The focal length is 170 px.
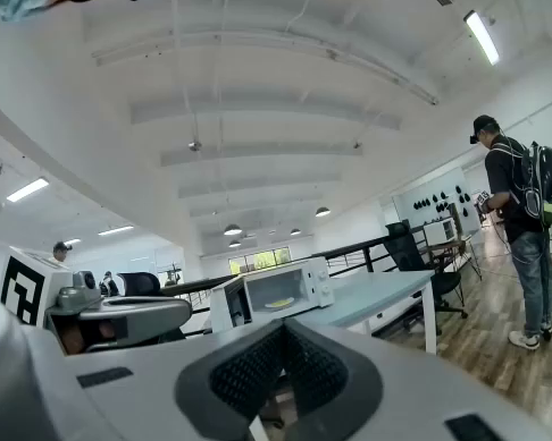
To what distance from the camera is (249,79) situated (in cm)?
223.2

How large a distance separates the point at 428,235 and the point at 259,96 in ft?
10.748

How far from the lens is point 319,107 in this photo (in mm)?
3034

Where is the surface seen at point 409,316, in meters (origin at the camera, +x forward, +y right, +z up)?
(1.528, 1.589, -1.132)

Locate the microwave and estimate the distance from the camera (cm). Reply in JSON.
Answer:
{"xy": [274, 289], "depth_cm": 101.6}

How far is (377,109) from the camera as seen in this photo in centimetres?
315.6

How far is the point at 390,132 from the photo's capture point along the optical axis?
12.699 feet

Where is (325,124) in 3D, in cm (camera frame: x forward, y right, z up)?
(351.5, 108.5, 218.1)

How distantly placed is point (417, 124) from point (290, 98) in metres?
3.344

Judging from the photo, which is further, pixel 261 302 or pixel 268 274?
pixel 261 302

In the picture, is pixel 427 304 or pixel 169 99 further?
pixel 169 99

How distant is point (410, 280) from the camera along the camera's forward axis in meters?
0.781

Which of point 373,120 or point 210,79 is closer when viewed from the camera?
point 210,79

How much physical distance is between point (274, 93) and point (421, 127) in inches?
145.09

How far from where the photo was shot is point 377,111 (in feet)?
10.582

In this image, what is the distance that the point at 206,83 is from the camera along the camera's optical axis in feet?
6.830

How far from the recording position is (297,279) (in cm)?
91.1

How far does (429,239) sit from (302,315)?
201.2cm
